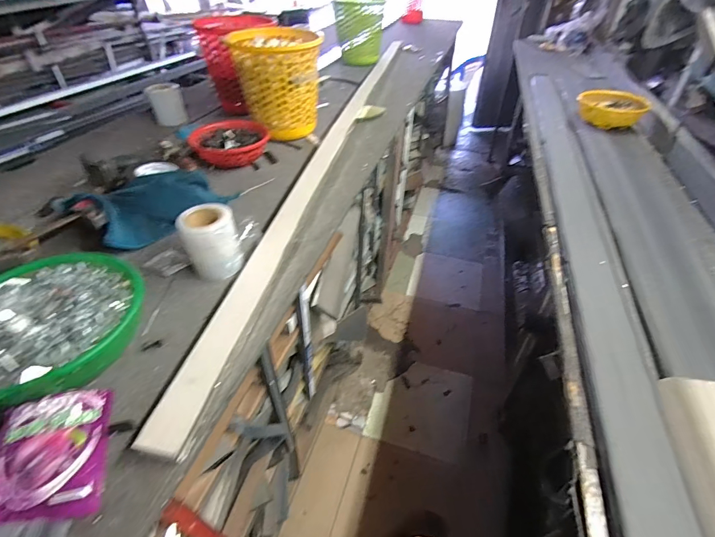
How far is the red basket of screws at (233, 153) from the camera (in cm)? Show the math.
Edge pixels: (192, 152), (269, 134)
Physical size ~ 20.6 cm
Apparent size = sqrt((269 - 192)**2 + (152 - 134)**2) = 79 px
Focal length ~ 360 px
Depth = focal length * physical size / apparent size = 360 * 20.6 / 79 = 93.9 cm
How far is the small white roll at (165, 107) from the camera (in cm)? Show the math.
Edge pixels: (160, 83), (174, 127)
Physical size ~ 13.9 cm
Apparent size = sqrt((174 - 160)**2 + (127 - 83)**2) = 46 px
Depth = focal length * physical size / apparent size = 360 * 13.9 / 46 = 108.8 cm
